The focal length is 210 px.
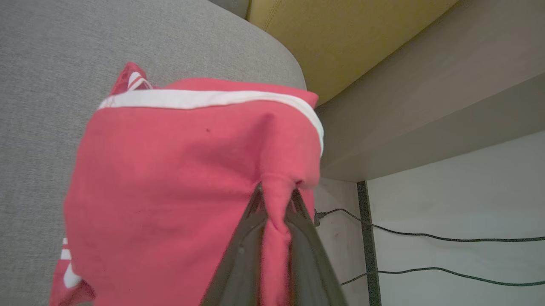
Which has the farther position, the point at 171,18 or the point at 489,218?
the point at 489,218

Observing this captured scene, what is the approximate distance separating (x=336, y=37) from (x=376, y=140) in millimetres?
253

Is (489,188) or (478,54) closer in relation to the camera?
(478,54)

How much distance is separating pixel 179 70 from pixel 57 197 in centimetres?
17.2

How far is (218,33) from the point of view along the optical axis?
0.300 meters

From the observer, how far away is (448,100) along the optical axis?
386 millimetres

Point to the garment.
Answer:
(182, 179)

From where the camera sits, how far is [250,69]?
308 mm

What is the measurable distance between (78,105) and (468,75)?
0.560 m

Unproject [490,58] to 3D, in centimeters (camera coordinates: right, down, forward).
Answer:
(36.3, -18.6, 32.7)

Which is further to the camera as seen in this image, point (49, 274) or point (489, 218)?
point (489, 218)

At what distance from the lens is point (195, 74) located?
25.1cm

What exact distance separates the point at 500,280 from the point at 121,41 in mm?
865

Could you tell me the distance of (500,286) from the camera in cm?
47.9

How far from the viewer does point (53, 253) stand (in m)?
0.145

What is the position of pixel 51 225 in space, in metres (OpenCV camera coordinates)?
(-0.165, 0.042, 0.148)

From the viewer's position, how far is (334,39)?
1.344ft

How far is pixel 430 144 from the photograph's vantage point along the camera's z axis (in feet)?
1.641
